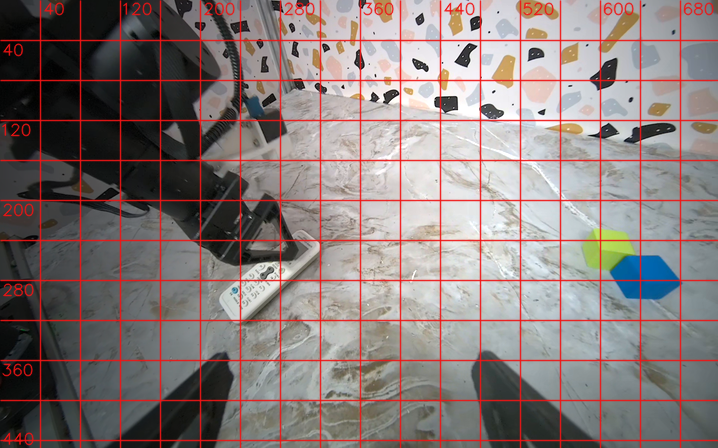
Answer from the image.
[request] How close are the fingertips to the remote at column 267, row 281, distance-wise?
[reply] The remote at column 267, row 281 is 23.9 cm away.
